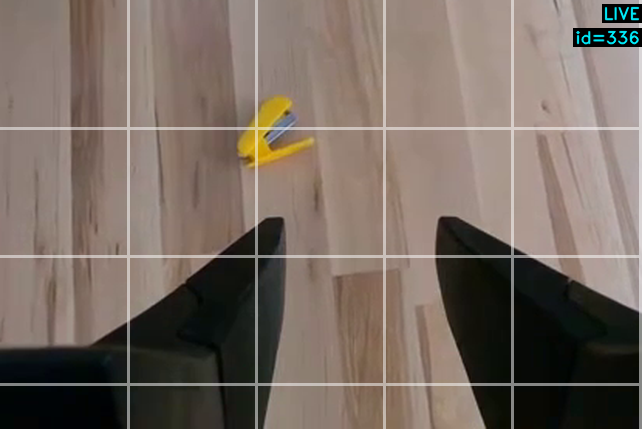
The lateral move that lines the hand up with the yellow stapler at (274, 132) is 1.4 inches to the left.
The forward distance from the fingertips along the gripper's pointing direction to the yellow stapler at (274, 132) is 6.4 inches.
